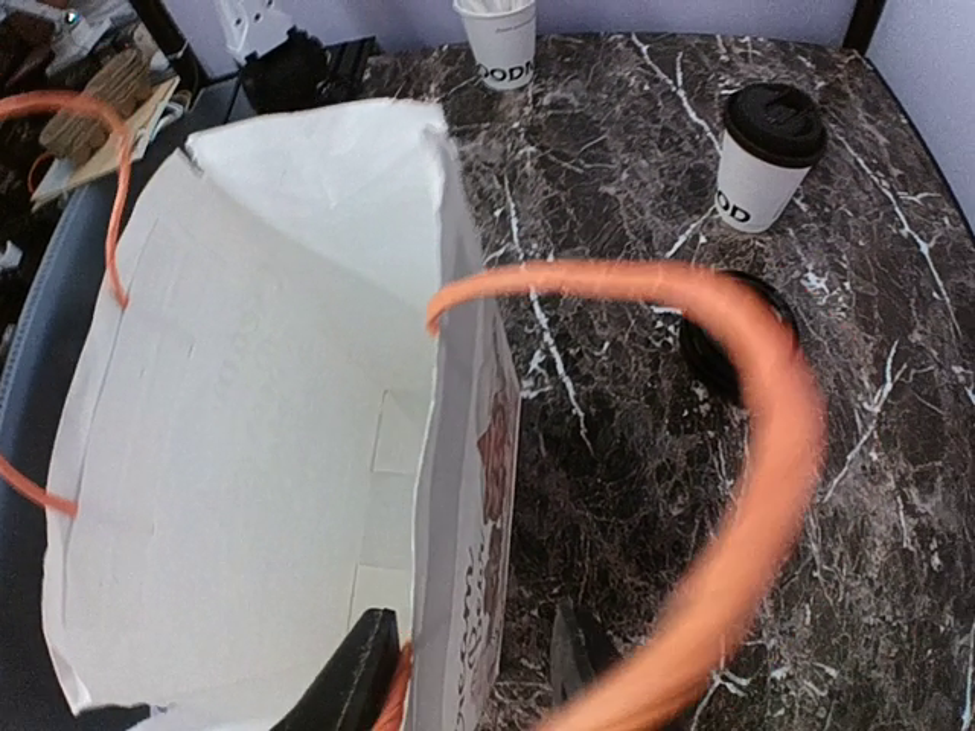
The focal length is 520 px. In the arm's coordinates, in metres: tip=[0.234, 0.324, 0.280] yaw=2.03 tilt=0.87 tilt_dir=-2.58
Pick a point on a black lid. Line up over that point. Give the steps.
Black lid: pixel (773, 121)
Where the gripper would land: (524, 596)
Error right in the picture ≈ 0.210 m
Error up in the picture ≈ 0.308 m
Picture right, in the arm's axes = (cos(yaw), sin(yaw)) = (cos(2.03), sin(2.03)) = (-0.443, 0.896)
Picture up, in the arm's axes = (-sin(yaw), cos(yaw)) = (-0.896, -0.443)
Move = error right × picture right + error up × picture up = 0.210 × (-0.443, 0.896) + 0.308 × (-0.896, -0.443) = (-0.369, 0.052) m
Target = tip + move = (0.234, 0.324) + (-0.369, 0.052) = (-0.135, 0.376) m
Length of the move = √((-0.369)² + 0.052²) = 0.373 m
Lined up to begin with (within 0.02 m)? 0.373 ≥ 0.02, so no
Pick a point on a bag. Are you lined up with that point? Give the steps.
Bag: pixel (285, 463)
Where the gripper would land: (524, 596)
Error right in the picture ≈ -0.115 m
Error up in the picture ≈ 0.067 m
Picture right, in the arm's axes = (cos(yaw), sin(yaw)) = (cos(2.03), sin(2.03)) = (-0.443, 0.896)
Picture up, in the arm's axes = (-sin(yaw), cos(yaw)) = (-0.896, -0.443)
Move = error right × picture right + error up × picture up = -0.115 × (-0.443, 0.896) + 0.067 × (-0.896, -0.443) = (-0.009, -0.133) m
Target = tip + move = (0.234, 0.324) + (-0.009, -0.133) = (0.225, 0.191) m
Length of the move = √((-0.009)² + (-0.133)²) = 0.133 m
Lined up (within 0.02 m)? 0.133 ≥ 0.02, so no
